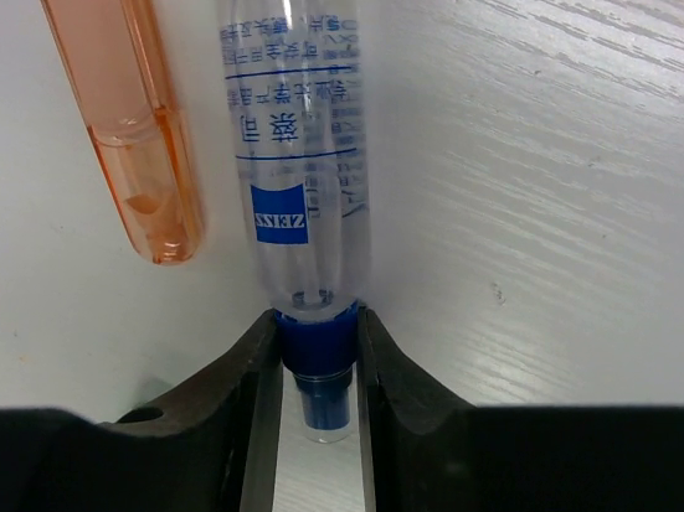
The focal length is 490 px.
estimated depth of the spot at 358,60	12.6 centimetres.
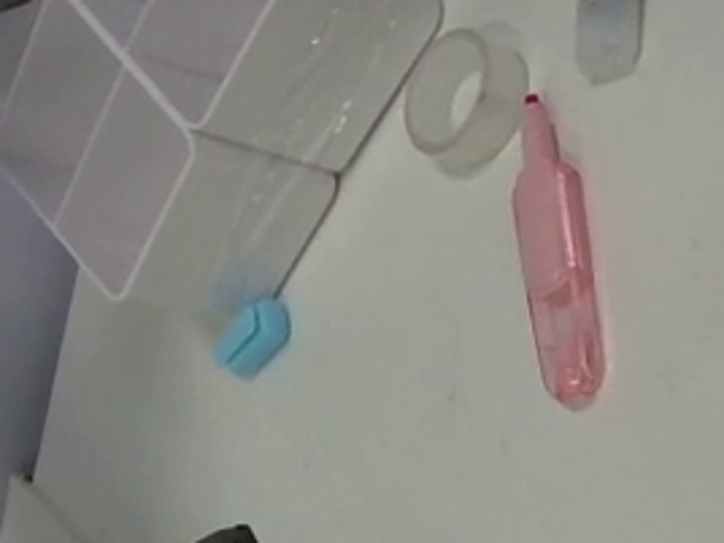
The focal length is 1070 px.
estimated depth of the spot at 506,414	37.7 centimetres.
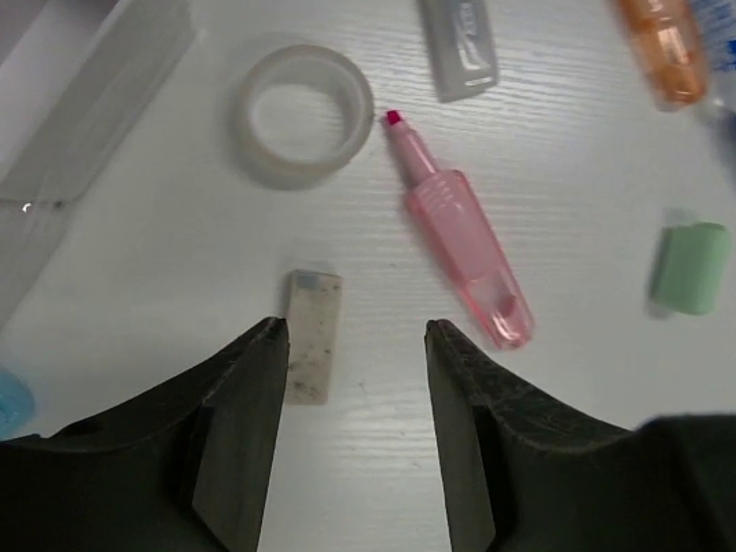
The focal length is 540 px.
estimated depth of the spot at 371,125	20.7 centimetres.
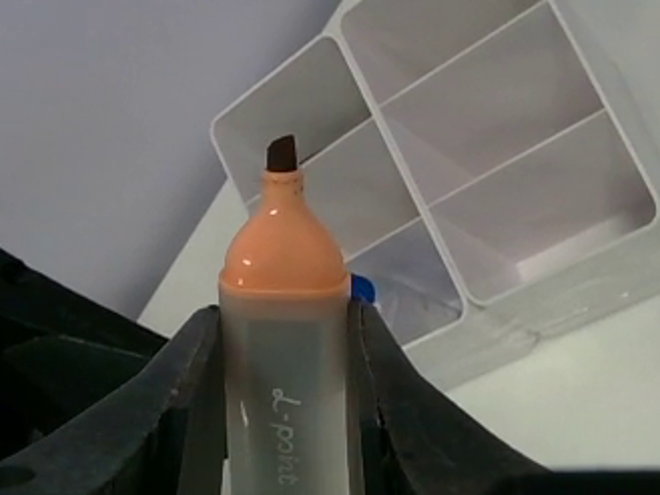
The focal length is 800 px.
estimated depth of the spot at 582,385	39.5 centimetres.
